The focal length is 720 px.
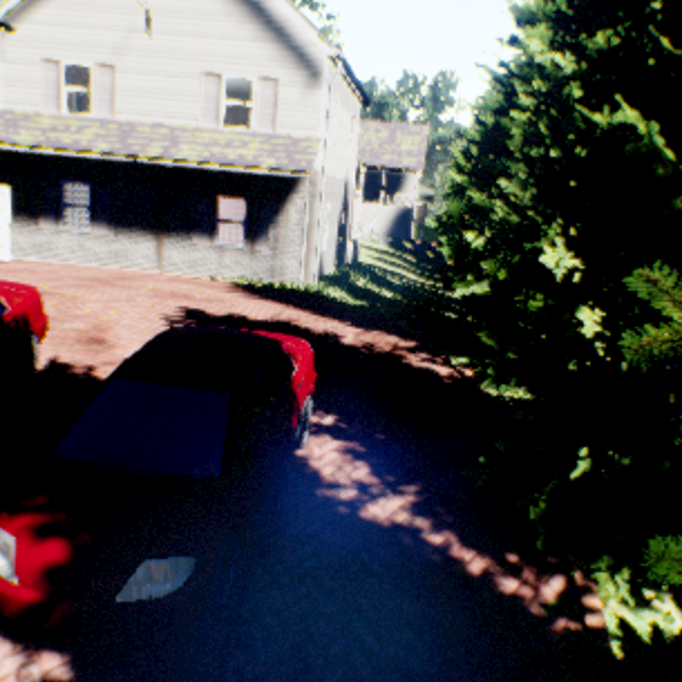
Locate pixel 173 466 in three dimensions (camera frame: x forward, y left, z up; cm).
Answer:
(635, 149, -112)

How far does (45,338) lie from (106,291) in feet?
17.2

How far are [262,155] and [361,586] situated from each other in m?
16.4

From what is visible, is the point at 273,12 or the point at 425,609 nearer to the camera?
the point at 425,609

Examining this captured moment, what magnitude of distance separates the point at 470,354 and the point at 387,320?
2.90 meters

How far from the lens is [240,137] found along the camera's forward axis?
21591mm

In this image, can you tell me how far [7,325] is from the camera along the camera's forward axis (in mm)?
9455

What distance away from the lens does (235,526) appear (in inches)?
248

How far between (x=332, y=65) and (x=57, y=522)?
1908cm

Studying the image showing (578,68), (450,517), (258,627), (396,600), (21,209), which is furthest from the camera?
(21,209)

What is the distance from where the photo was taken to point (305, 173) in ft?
67.6

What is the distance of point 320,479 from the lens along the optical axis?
27.6ft

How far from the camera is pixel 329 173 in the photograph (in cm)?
2407

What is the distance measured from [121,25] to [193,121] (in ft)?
11.3

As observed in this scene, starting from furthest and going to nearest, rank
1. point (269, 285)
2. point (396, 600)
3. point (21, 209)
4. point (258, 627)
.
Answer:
point (21, 209)
point (269, 285)
point (396, 600)
point (258, 627)

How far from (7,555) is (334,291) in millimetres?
16740

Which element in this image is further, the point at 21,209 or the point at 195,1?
the point at 21,209

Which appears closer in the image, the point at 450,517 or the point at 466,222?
the point at 450,517

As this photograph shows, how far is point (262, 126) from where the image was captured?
21684mm

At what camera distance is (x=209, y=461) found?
640cm

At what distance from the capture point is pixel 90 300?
15.1 meters

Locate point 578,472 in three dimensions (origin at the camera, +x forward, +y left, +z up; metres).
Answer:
(6.52, -2.18, -1.22)

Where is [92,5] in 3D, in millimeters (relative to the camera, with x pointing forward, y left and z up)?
(21672, 7381, 9965)
